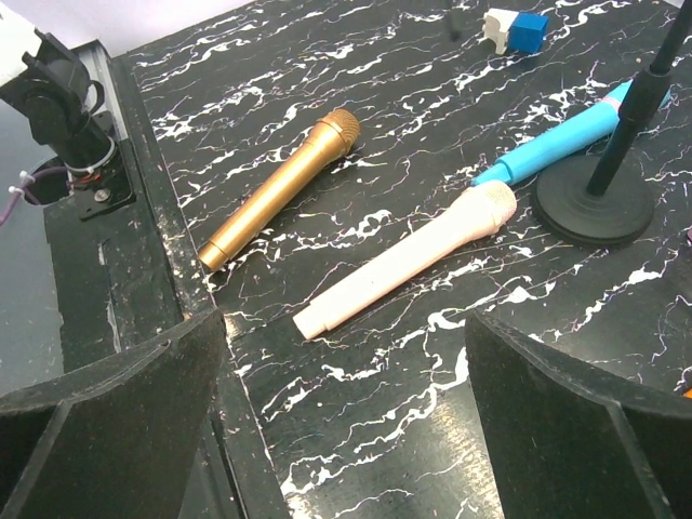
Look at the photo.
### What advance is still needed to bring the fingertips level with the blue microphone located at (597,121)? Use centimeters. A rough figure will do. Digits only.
31

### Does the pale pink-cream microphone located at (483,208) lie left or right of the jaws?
right

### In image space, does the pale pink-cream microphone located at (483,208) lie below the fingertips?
No.

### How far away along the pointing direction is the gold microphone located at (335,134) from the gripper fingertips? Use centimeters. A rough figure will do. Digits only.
33

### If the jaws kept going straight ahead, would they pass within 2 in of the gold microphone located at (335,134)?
No.

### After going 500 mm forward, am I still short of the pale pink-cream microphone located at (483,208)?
No.

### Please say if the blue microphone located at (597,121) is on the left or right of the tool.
right

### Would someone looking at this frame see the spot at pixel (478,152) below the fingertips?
No.

